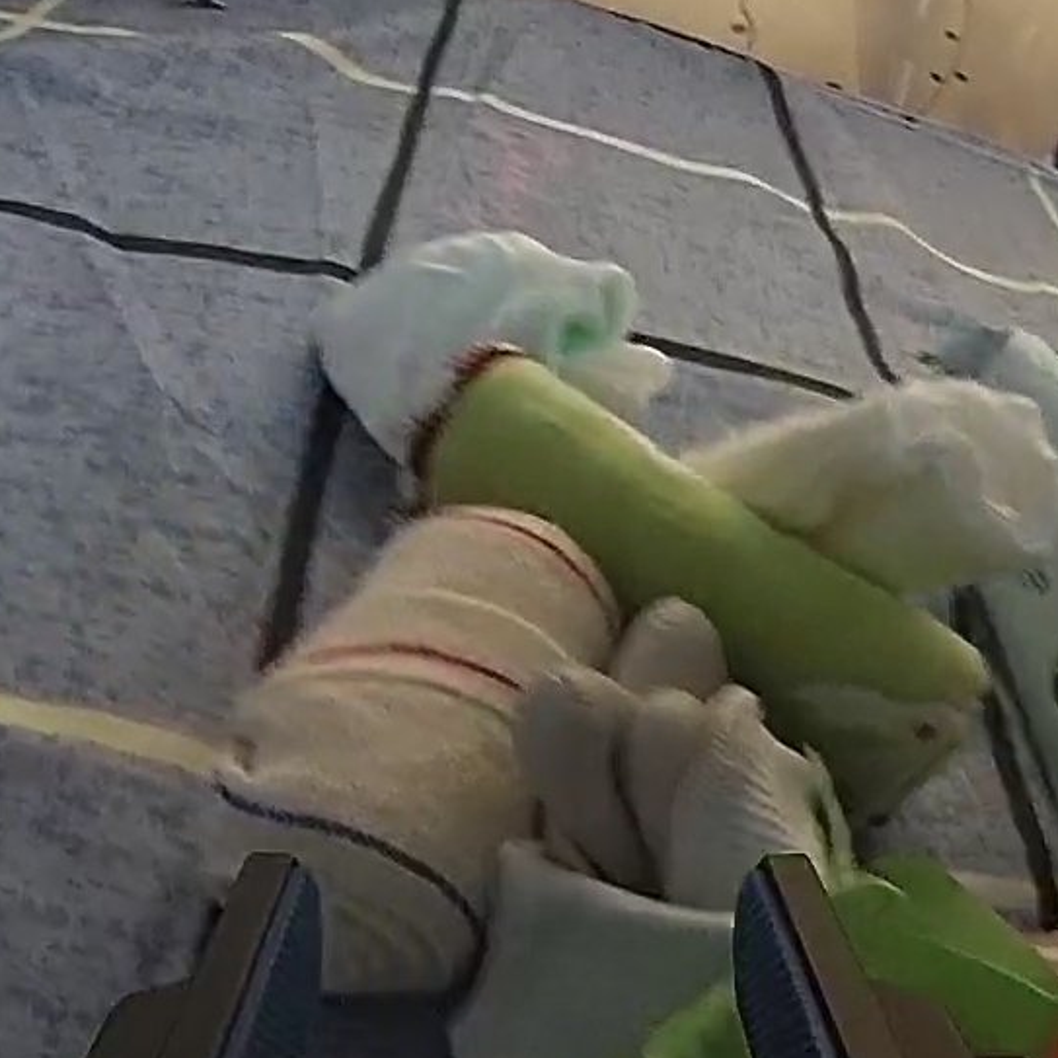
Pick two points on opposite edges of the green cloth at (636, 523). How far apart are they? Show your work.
True span ≈ 11.0 cm
Opposite edges: (460, 391), (948, 757)
Span in pixels = sqrt((948 - 460)^2 + (757 - 391)^2) = 610 px
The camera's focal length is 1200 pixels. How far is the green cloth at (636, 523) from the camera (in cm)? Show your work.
Depth = focal length * true span / span in pixels = 1200 * 11.0 / 610 = 21.6 cm
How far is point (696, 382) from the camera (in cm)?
32.3
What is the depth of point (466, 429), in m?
0.218
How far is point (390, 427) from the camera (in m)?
0.255
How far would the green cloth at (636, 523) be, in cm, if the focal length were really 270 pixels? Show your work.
Depth = focal length * true span / span in pixels = 270 * 11.0 / 610 = 4.9 cm
